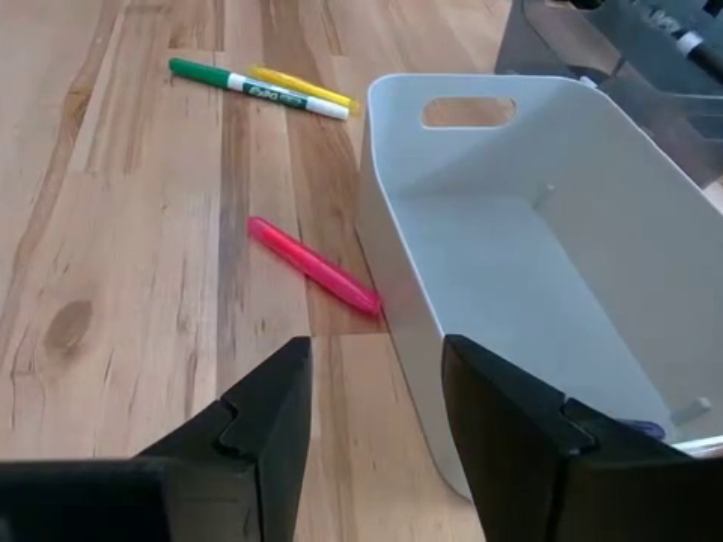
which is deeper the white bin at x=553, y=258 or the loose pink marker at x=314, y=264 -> The white bin
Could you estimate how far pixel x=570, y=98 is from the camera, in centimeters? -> Roughly 28.8 cm
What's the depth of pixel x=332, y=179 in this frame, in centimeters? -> Roughly 31.1 cm
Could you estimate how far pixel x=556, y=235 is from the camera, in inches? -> Roughly 12.2 in
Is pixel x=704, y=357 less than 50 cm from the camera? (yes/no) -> Yes
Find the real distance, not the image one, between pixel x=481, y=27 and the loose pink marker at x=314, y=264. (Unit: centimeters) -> Roughly 38.1 cm
